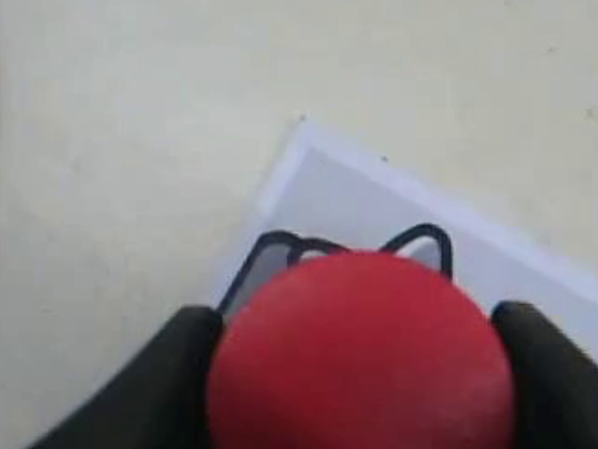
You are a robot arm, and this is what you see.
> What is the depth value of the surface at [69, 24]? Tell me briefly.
In camera coordinates, the surface at [69, 24] has a depth of 16.6 centimeters.
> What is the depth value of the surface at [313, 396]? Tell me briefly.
In camera coordinates, the surface at [313, 396] has a depth of 9.9 centimeters.
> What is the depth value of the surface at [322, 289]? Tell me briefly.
In camera coordinates, the surface at [322, 289] has a depth of 10.4 centimeters.
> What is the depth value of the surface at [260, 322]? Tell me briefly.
In camera coordinates, the surface at [260, 322] has a depth of 10.2 centimeters.
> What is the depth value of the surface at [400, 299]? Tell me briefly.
In camera coordinates, the surface at [400, 299] has a depth of 10.4 centimeters.
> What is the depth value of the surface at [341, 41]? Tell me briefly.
In camera coordinates, the surface at [341, 41] has a depth of 16.4 centimeters.
